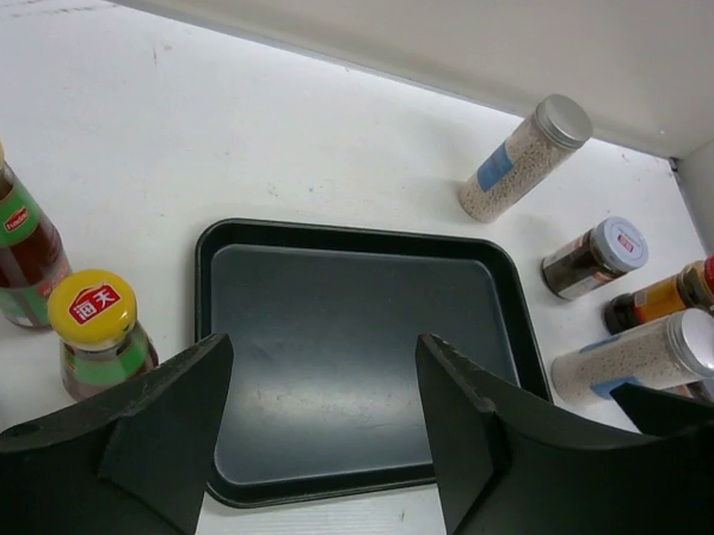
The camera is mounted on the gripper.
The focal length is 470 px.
How far are you from the shorter grey-lidded jar at x=556, y=128? Measure from the fingertips.
[a] 39.0 centimeters
[b] 137.5 centimeters
[c] 258.0 centimeters
[d] 73.3 centimeters
[a] 39.0 centimeters
Distance, please: fingertips to the black tray at x=324, y=309.
[a] 8.6 centimeters
[b] 53.3 centimeters
[c] 15.8 centimeters
[d] 29.0 centimeters
[d] 29.0 centimeters
